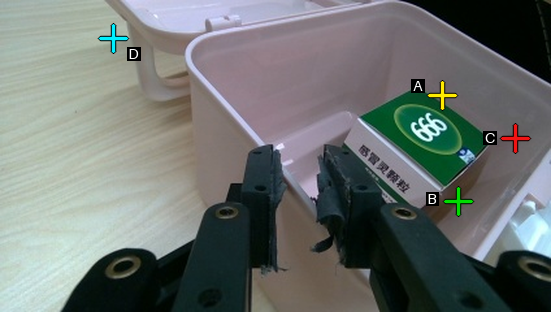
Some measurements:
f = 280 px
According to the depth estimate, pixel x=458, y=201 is 8.9 inches from the camera.
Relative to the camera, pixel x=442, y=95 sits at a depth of 9.9 inches.
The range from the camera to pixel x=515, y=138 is 8.7 inches.
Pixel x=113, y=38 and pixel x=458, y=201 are 16.0 inches apart.
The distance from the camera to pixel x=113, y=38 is 13.4 inches.
